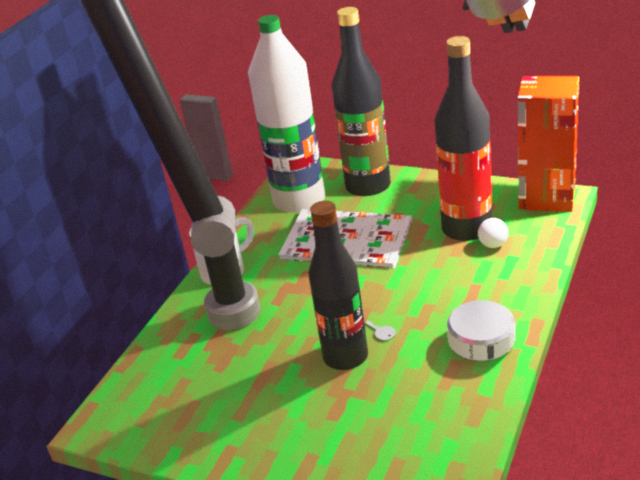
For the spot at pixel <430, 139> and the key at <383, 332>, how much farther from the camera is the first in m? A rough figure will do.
2.0 metres
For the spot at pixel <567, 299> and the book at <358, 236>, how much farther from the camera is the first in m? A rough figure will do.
1.1 metres
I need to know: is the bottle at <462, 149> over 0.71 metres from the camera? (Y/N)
Y
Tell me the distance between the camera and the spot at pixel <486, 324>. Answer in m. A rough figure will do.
1.2 metres
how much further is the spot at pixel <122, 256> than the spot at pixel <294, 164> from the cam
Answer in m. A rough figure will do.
0.3 metres
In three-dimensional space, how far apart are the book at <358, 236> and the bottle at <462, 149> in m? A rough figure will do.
0.2 metres
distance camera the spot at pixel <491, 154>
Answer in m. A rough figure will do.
3.1 metres
